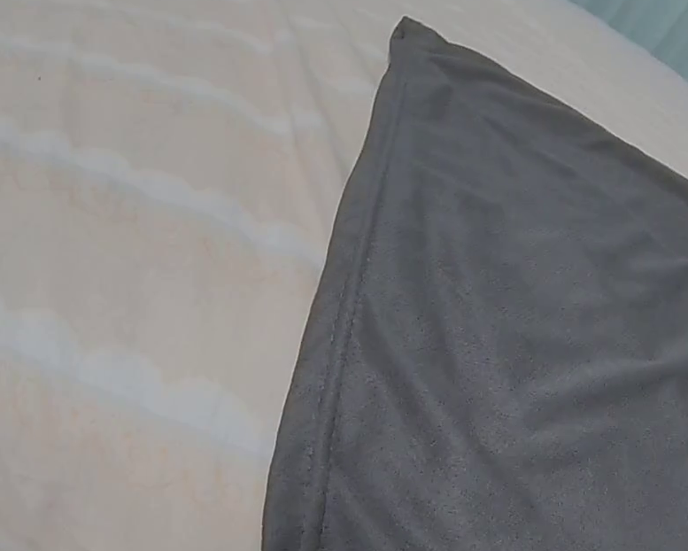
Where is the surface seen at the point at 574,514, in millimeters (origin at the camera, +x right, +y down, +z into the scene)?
(79, 80, 131)

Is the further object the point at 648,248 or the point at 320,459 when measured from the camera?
the point at 648,248

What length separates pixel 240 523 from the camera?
0.116 metres

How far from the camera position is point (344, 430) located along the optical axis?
13.5 centimetres

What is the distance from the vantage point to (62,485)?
11.4cm

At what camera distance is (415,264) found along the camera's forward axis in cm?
18.7

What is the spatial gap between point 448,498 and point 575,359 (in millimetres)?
89

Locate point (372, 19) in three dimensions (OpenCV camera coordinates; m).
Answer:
(0.019, -0.222, 0.386)

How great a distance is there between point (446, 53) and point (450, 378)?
0.291 m

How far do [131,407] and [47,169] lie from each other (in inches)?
4.31

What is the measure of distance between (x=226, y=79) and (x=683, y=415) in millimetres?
290

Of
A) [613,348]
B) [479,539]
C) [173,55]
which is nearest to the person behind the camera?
[479,539]

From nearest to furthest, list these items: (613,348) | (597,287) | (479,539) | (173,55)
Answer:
(479,539), (613,348), (597,287), (173,55)

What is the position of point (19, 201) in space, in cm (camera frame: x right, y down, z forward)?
(-12.1, -3.2, 15.9)

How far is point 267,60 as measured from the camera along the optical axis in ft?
0.916

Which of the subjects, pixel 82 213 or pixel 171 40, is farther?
pixel 171 40

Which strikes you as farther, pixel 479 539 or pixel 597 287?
pixel 597 287

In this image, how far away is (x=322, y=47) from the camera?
0.318 m

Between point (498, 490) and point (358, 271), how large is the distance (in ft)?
0.306

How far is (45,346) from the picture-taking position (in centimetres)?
12.9

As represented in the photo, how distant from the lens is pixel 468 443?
14.0 cm

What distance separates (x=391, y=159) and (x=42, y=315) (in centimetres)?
16.7

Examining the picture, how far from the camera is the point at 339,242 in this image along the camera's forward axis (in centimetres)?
18.6
